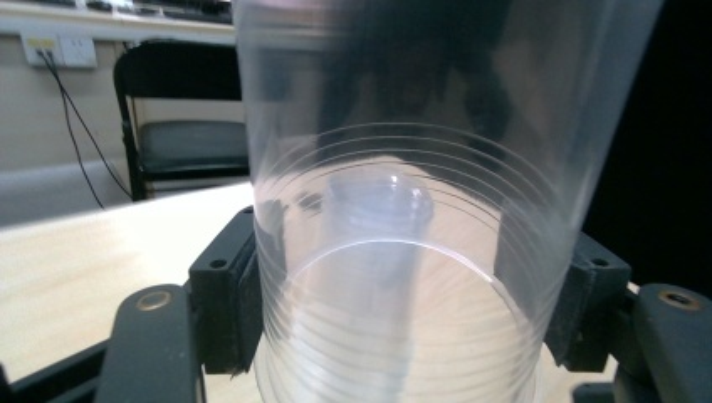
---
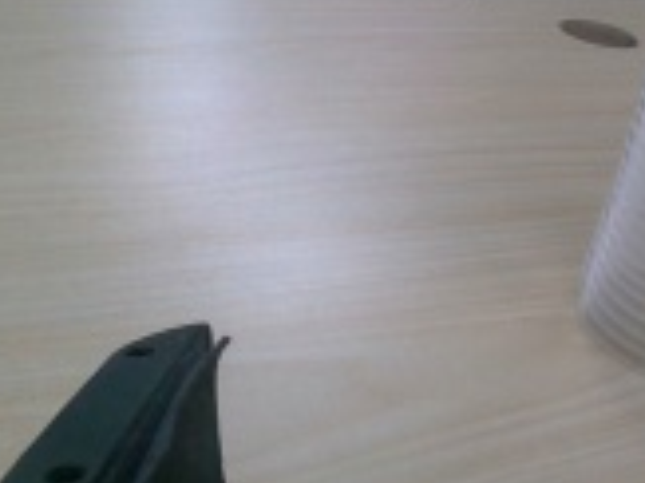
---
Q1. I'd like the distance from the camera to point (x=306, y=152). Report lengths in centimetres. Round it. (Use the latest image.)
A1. 34 cm

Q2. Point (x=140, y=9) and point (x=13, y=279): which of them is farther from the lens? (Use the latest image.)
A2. Point (x=140, y=9)

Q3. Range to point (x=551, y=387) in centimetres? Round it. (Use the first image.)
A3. 30 cm

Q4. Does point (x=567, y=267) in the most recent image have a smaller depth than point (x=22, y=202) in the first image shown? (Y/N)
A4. Y

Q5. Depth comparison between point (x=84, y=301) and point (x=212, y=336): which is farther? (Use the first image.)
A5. Point (x=84, y=301)

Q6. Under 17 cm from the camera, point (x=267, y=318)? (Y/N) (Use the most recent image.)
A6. N

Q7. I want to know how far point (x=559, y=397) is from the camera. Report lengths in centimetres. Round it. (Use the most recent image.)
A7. 23 cm

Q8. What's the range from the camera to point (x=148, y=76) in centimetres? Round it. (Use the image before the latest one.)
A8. 88 cm

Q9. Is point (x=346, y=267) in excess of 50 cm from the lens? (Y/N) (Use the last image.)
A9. N

